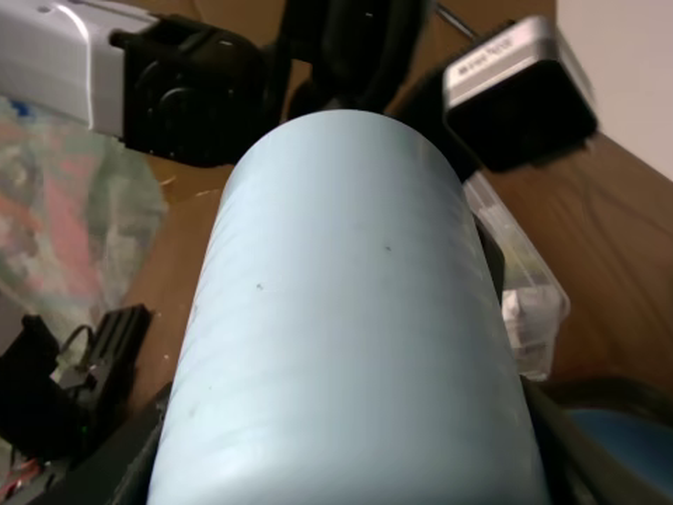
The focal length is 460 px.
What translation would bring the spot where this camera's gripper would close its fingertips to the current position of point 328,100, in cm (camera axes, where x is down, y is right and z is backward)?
(-11.1, -0.7, -13.3)

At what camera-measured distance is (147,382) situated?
1.817 ft

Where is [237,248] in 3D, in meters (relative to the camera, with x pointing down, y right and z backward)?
(-0.001, -0.019, -0.088)

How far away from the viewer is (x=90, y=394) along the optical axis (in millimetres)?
522

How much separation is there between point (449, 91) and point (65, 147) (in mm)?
965

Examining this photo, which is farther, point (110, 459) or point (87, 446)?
point (87, 446)

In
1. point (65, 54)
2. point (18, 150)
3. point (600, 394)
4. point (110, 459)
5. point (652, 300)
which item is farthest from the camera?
point (18, 150)

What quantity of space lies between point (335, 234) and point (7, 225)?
3.836ft

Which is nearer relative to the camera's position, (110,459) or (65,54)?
(110,459)

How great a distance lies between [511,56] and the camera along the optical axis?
0.145 metres

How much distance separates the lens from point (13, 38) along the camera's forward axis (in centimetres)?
20.9

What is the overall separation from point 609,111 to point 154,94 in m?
0.710

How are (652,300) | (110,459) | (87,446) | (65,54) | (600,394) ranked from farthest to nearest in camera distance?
(87,446) → (652,300) → (600,394) → (65,54) → (110,459)

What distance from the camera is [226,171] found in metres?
0.939

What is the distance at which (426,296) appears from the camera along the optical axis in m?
0.075

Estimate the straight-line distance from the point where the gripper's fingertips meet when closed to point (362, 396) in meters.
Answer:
0.036

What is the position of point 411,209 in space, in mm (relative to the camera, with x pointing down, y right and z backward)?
(-8, 15, -88)

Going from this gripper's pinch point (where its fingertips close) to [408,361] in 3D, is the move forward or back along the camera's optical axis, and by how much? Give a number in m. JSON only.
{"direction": "back", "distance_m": 0.028}

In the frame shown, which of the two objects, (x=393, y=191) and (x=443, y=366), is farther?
(x=393, y=191)

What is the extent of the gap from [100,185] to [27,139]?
0.495ft

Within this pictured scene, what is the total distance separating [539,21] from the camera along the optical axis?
0.479 ft

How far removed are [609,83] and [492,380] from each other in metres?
0.766

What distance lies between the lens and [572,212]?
0.583 metres

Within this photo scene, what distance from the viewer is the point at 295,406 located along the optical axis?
62mm

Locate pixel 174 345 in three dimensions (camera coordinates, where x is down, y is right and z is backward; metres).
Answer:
(0.120, -0.208, -0.596)

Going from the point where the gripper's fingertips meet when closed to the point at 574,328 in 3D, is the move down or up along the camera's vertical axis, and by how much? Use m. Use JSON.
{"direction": "down", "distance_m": 0.041}

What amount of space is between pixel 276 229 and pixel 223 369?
28mm
